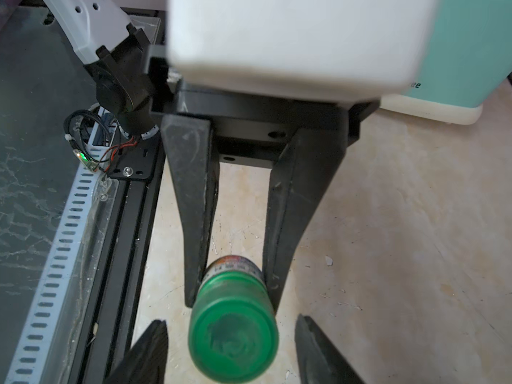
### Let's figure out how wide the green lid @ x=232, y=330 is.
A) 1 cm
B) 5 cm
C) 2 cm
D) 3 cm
D

